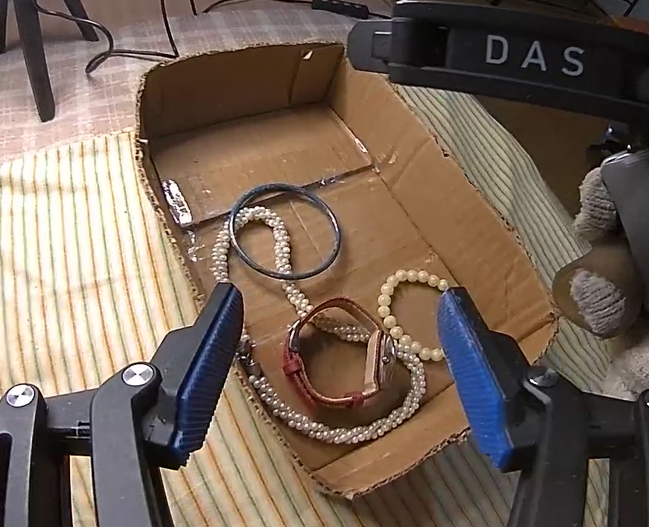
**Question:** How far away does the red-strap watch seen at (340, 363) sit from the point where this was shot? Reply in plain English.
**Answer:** The depth is 237 mm.

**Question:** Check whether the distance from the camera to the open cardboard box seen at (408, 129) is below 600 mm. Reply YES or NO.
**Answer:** YES

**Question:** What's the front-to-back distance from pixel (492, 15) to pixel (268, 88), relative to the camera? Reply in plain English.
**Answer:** It's 225 mm farther away.

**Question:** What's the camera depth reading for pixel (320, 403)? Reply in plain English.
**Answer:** Somewhere near 210 mm.

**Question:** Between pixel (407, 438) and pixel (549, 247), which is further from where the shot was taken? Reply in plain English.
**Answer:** Pixel (549, 247), it's more distant.

